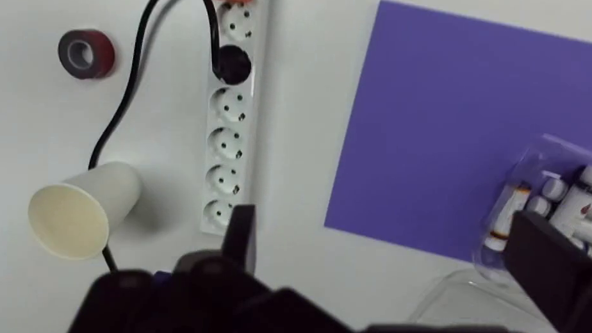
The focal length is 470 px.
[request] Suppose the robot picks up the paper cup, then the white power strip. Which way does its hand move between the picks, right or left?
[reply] right
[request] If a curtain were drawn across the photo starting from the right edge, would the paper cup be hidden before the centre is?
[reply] no
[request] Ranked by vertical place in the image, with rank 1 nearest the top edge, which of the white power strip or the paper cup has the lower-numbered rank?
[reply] the white power strip
